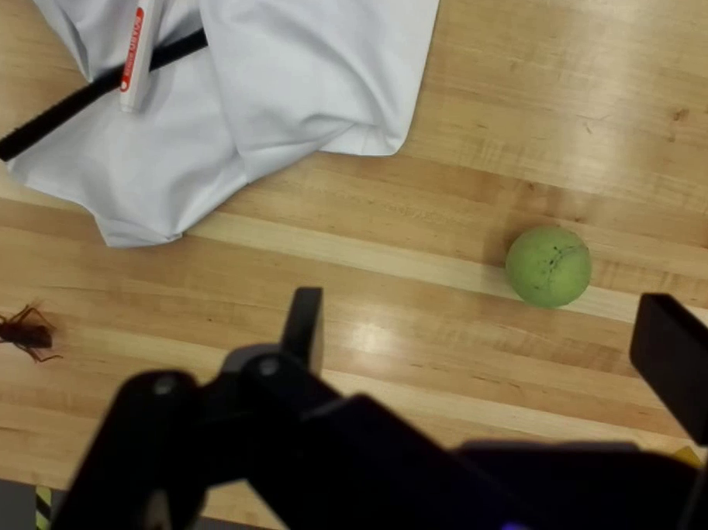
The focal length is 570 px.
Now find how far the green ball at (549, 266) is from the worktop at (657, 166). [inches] 5.1 inches
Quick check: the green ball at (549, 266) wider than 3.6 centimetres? Yes
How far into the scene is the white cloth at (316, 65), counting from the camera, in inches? 16.1 inches
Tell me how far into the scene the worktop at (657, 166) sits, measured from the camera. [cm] 45.6 centimetres
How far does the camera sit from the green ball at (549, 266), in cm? 42.6 centimetres
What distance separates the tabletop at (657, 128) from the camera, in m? 0.446 metres
